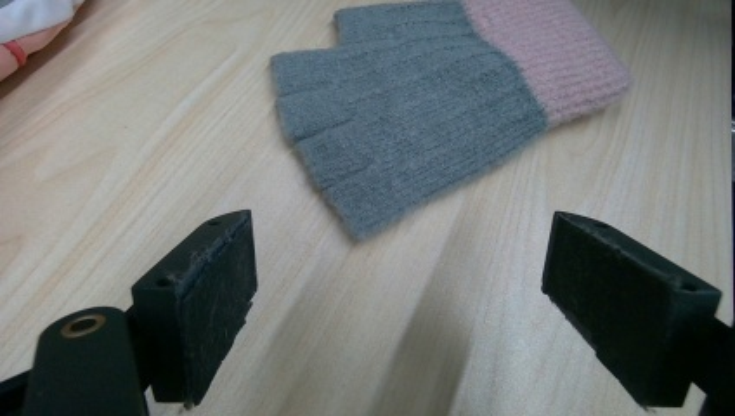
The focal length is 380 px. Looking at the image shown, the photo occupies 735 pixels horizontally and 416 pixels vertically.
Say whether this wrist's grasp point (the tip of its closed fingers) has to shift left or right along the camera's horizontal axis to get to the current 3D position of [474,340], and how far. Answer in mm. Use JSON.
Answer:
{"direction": "right", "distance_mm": 25}

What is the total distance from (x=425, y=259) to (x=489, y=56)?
9.5 cm

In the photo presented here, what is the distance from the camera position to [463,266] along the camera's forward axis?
136 mm

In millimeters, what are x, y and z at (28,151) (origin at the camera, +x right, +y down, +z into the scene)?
(-128, -21, 140)

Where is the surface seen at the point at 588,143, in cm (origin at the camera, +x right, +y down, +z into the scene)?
(10.0, -3.0, 16.9)

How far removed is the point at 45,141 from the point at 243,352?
0.114 m

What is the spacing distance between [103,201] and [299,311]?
8.2 centimetres

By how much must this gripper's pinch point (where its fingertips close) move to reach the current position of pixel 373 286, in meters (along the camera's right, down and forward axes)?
(-0.008, 0.019, 0.016)

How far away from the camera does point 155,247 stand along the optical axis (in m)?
0.129

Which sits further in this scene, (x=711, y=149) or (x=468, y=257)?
(x=711, y=149)

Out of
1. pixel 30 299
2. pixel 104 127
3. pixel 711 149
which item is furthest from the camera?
pixel 711 149

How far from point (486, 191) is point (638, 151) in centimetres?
8.0

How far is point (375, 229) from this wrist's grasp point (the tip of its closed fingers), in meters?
0.024

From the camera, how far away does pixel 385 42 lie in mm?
173

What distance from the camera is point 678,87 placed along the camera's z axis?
193 millimetres

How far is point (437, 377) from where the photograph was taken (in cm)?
11.8

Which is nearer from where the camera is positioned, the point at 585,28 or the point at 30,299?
the point at 30,299

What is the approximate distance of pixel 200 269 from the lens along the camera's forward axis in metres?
0.068

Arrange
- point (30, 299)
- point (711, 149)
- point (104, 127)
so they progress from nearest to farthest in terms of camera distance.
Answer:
point (30, 299) → point (104, 127) → point (711, 149)

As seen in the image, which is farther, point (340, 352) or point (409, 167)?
point (409, 167)

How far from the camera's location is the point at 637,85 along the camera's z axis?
0.190 meters

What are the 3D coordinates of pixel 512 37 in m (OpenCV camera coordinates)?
(0.066, -0.078, 0.171)

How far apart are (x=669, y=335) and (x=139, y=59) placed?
204 mm

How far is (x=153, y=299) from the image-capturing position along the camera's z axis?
0.197 feet

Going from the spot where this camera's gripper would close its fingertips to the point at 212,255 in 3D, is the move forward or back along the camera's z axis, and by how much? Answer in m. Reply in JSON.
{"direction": "back", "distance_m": 0.041}

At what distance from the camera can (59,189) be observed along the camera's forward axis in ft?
0.442

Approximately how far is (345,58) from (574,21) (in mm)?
111
